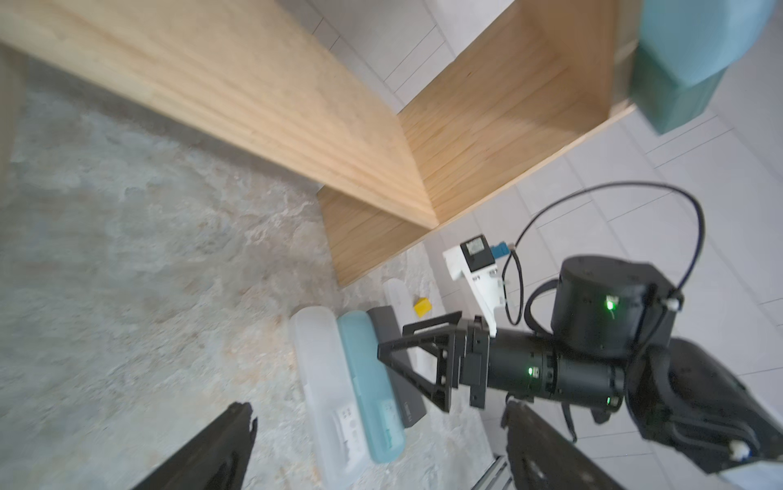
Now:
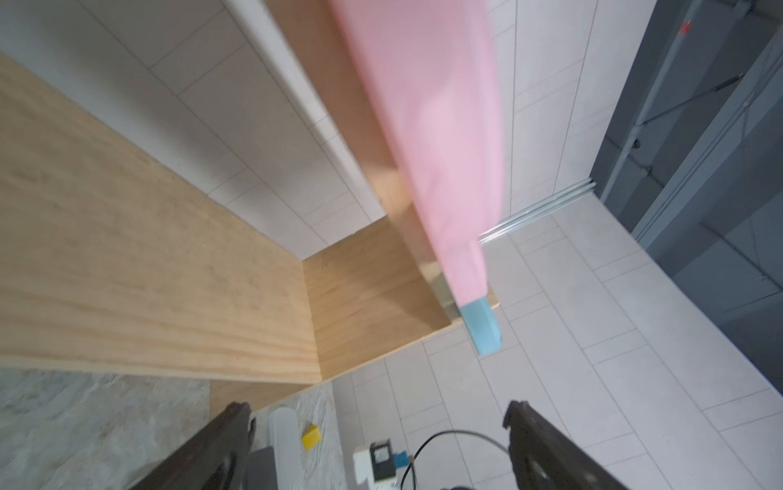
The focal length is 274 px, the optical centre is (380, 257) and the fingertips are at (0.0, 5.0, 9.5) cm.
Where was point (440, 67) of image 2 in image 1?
out of view
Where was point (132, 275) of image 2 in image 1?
[260, 71]
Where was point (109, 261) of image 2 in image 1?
[238, 51]
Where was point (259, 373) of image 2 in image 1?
[386, 196]
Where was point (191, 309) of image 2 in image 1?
[315, 120]
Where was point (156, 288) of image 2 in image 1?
[282, 90]
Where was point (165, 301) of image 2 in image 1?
[293, 105]
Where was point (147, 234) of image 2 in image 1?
[260, 39]
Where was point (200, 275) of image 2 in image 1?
[314, 93]
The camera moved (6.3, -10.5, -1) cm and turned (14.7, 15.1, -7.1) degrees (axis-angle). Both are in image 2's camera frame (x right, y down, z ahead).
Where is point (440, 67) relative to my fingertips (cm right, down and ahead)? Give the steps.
Match in image 1: out of view, so can't triangulate
Estimated depth ≈ 5.5 cm
Right of the camera ≈ 1.2 cm
Down from the camera ≈ -3.5 cm
Offset = (right, down, depth) - fingertips = (1.2, -3.5, 5.5) - (0.0, 5.0, 9.5) = (1.2, -8.5, -4.0) cm
Between the fingers? no
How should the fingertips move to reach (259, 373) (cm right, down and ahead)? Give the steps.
Match in image 1: (386, 196)
Lens distortion: small, but non-square pixels can throw off triangulation
Estimated depth ≈ 30.0 cm
Right of the camera ≈ -13.2 cm
Down from the camera ≈ 11.7 cm
Offset = (right, down, depth) - fingertips = (-13.2, 11.7, 30.0) - (0.0, 5.0, 9.5) = (-13.2, 6.7, 20.5) cm
Between the fingers? no
